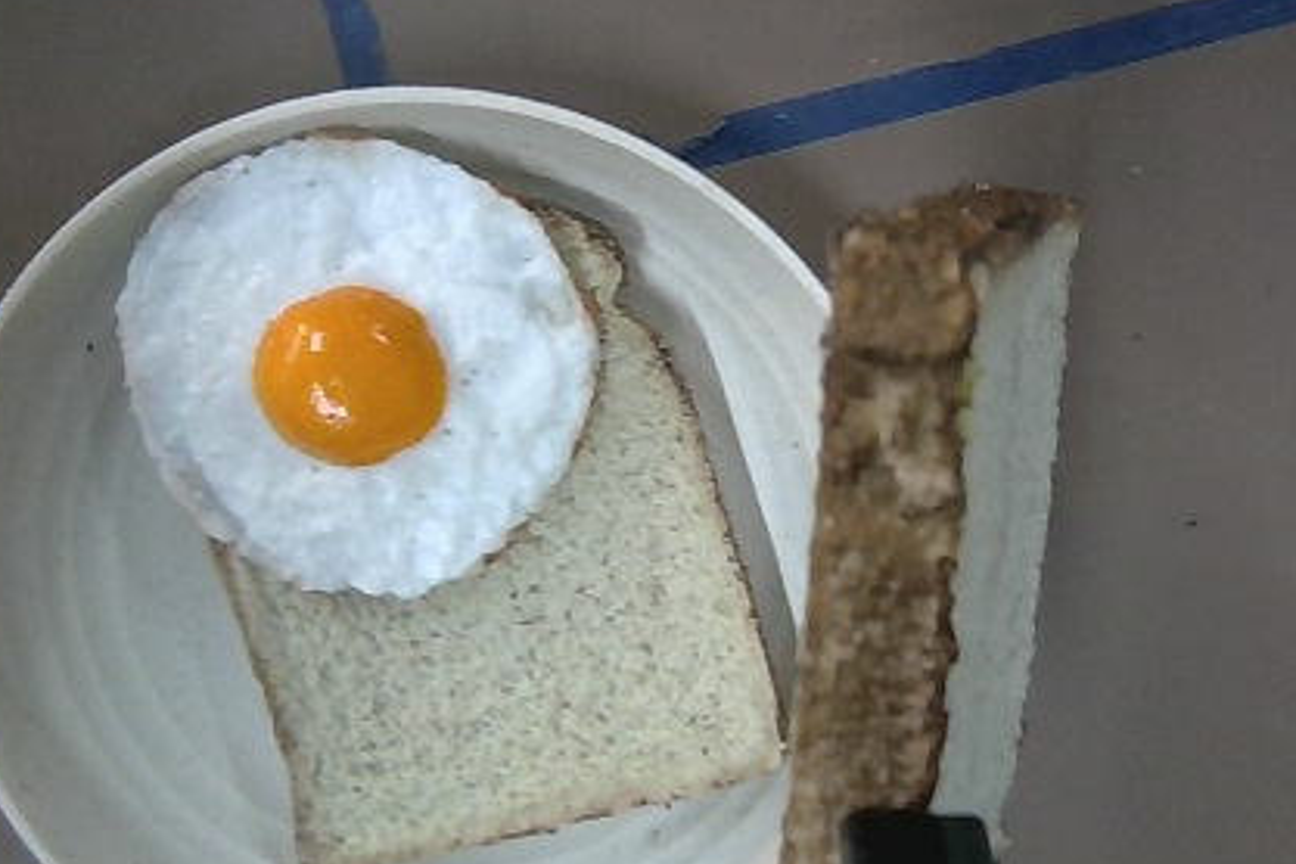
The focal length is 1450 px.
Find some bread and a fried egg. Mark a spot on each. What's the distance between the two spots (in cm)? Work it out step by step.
Bread: at (899, 542), depth: about 15.4 cm
Fried egg: at (365, 386), depth: about 27.8 cm
Difference in the image plane: about 9.6 cm
Depth difference = 27.8 - 15.4 = 12.4 cm
Distance = sqrt(difference in the image plane^2 + depth difference^2) = sqrt(9.6^2 + 12.4^2) = 15.7 cm
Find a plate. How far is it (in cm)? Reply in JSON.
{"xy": [13, 660], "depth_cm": 29.7}
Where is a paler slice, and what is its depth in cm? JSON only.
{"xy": [523, 691], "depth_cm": 30.5}
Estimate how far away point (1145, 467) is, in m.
0.326
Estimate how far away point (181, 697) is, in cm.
31.3
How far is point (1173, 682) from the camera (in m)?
0.333
